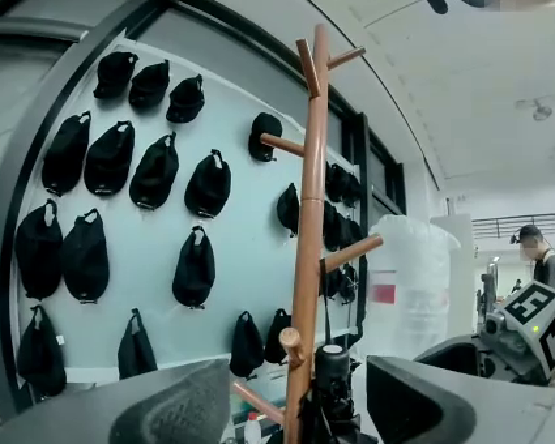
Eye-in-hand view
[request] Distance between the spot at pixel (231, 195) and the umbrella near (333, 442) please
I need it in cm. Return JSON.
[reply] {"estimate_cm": 82.0}
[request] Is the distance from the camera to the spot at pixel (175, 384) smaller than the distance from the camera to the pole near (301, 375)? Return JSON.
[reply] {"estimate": true}
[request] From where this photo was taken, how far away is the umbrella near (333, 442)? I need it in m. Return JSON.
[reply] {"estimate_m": 0.120}
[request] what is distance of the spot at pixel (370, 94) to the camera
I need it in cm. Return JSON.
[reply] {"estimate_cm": 145.4}
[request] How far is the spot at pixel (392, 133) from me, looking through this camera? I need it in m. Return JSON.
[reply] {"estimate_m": 1.793}
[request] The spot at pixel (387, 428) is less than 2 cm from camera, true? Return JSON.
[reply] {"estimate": false}
